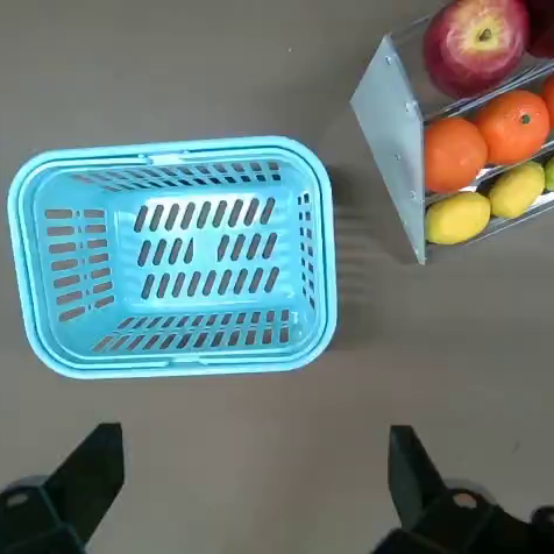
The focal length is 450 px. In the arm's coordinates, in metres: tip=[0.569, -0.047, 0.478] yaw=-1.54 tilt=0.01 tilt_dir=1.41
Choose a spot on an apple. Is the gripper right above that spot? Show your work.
Apple: at (475, 41)
Going straight down, the gripper lands at: (285, 279)
Offset right in the picture ≈ 0.152 m
Offset up in the picture ≈ 0.211 m
Picture right, in the arm's axes = (cos(yaw), sin(yaw)) = (cos(-1.54), sin(-1.54)) = (0.031, -1.000)
Picture up, in the arm's axes = (-sin(yaw), cos(yaw)) = (1.000, 0.031)
Move = offset right × picture right + offset up × picture up = 0.152 × (0.031, -1.000) + 0.211 × (1.000, 0.031) = (0.216, -0.145) m
Goal = tip + move = (0.569, -0.047) + (0.216, -0.145) = (0.785, -0.192) m
Length of the move = √(0.216² + (-0.145)²) = 0.260 m
Lined up (within 0.02 m)? 0.260 ≥ 0.02, so no
